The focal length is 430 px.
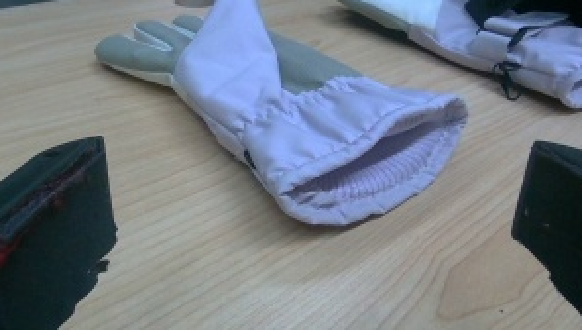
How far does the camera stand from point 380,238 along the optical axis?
18.2 cm

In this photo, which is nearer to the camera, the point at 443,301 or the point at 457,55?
the point at 443,301

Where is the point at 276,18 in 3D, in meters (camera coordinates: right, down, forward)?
(-0.015, -0.144, 0.411)

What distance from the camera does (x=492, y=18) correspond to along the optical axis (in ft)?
1.041

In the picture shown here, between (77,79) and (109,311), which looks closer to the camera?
(109,311)

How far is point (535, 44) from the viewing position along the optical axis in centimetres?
28.8

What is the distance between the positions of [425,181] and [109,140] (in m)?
0.168

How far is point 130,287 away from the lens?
0.507 ft

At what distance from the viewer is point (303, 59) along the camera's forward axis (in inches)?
10.40

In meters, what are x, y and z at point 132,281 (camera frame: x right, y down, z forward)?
(-0.058, 0.043, 0.157)

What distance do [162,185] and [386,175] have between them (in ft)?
0.346

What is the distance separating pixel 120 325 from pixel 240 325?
4.0cm

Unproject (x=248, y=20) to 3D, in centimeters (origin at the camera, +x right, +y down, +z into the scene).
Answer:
(-2.6, -8.9, 25.7)

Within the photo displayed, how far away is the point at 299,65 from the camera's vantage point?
261mm

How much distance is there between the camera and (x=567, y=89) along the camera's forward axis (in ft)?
0.877

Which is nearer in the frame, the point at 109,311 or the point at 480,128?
the point at 109,311

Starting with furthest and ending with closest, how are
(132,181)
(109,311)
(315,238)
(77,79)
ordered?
1. (77,79)
2. (132,181)
3. (315,238)
4. (109,311)

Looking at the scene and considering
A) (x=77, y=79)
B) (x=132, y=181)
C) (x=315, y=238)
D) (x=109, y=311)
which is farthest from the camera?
(x=77, y=79)

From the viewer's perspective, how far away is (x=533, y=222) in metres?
0.090

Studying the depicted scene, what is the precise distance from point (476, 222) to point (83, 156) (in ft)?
0.548

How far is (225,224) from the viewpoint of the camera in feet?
0.601

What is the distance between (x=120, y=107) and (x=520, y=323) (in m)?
0.233
